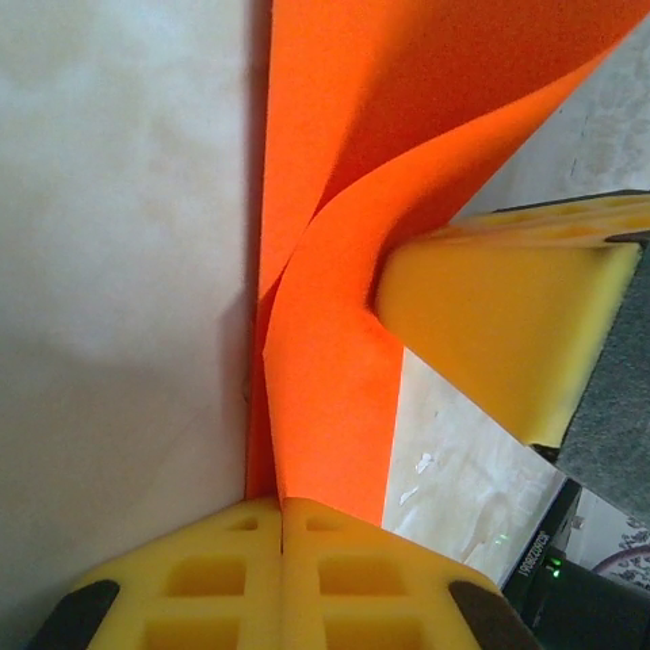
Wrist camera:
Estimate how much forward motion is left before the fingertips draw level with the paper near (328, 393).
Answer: 13 mm.
